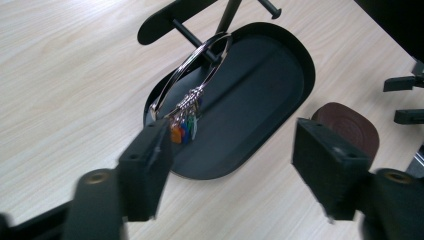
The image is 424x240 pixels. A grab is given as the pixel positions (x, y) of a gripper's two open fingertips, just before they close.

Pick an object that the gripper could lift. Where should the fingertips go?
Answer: [[251, 20], [263, 42]]

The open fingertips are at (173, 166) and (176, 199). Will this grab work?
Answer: No

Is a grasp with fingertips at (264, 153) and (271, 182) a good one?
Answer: No

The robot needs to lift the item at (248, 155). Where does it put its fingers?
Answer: [[215, 165], [220, 186]]

